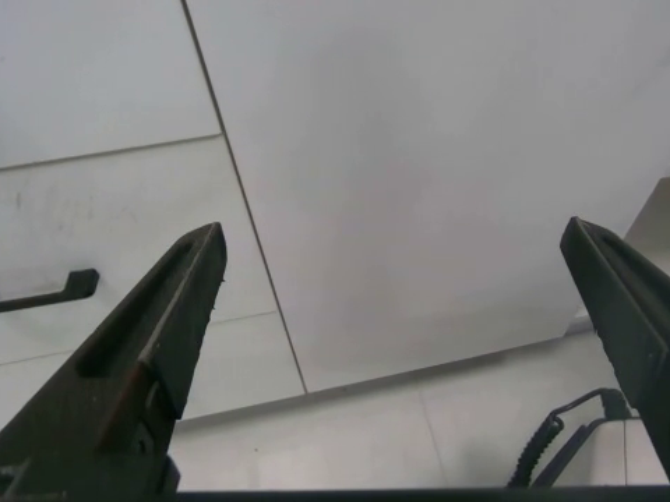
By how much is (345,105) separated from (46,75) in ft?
0.551

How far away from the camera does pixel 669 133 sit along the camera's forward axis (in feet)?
1.251

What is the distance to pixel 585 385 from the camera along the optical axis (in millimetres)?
733

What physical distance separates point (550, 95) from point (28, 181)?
14.19 inches

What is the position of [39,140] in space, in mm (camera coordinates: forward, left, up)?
(286, 177, 67)

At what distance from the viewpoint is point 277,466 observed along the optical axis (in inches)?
27.34

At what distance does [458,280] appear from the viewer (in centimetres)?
49.4

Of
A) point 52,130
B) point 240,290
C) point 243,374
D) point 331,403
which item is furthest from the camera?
point 331,403

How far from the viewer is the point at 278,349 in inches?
20.98

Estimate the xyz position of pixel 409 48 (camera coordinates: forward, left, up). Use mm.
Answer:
(278, -45, 123)

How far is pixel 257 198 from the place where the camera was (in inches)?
13.74

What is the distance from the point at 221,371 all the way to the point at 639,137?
493mm

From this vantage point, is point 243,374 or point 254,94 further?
point 243,374

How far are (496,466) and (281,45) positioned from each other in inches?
25.75

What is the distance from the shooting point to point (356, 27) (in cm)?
26.3

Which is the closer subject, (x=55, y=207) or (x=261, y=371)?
(x=55, y=207)

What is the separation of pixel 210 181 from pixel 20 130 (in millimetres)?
111

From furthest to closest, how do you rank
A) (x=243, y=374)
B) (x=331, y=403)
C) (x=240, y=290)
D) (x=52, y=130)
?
(x=331, y=403)
(x=243, y=374)
(x=240, y=290)
(x=52, y=130)

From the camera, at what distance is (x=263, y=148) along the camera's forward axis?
315 millimetres

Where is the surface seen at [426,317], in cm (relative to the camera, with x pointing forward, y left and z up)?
(54.1, -10.8, -7.8)

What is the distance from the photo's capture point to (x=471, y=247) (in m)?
0.450

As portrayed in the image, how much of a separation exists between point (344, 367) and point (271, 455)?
219 mm

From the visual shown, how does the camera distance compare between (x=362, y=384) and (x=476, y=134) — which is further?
(x=362, y=384)
